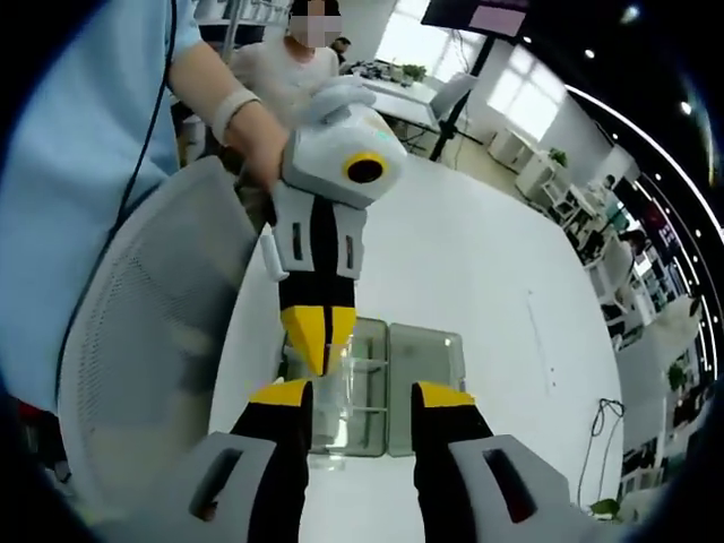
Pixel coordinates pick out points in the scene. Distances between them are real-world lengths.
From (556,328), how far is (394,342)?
47.3 centimetres

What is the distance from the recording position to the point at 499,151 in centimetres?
341.8

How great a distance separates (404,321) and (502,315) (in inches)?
8.94

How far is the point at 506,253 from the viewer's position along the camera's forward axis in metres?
0.544

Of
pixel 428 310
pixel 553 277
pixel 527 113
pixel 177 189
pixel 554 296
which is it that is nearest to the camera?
pixel 177 189

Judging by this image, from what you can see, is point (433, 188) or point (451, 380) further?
point (433, 188)

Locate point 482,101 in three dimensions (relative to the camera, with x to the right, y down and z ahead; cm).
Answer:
(223.5, -328.0, 314.9)

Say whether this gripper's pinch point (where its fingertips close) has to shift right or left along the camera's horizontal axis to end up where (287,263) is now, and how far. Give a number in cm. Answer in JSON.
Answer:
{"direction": "left", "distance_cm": 5.1}

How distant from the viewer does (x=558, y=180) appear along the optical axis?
90.72 inches

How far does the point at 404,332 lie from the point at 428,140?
2482 millimetres

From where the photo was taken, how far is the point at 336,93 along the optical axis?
0.115 m

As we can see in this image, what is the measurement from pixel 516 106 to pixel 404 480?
5273mm

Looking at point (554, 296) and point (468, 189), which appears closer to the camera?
point (554, 296)

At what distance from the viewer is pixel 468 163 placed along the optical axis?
114.35 inches

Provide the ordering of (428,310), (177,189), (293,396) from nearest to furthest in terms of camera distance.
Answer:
(293,396)
(177,189)
(428,310)

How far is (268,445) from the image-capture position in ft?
0.179

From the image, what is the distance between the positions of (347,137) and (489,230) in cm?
58.0

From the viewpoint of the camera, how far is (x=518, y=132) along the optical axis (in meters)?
3.320

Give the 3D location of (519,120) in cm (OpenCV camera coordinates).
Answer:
(303.2, -302.4, 312.7)

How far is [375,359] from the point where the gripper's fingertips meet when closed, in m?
0.175

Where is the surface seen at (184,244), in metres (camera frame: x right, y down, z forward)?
(-0.216, -0.039, 0.232)

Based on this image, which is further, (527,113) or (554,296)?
(527,113)

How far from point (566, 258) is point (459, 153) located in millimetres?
3025

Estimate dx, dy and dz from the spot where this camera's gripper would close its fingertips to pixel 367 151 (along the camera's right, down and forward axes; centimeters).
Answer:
(-0.1, -13.7, 0.4)

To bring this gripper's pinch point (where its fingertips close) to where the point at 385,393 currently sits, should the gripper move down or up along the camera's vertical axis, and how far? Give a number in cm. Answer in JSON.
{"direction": "down", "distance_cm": 6.7}

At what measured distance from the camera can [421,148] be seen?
213.5 centimetres

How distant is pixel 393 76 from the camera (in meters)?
2.043
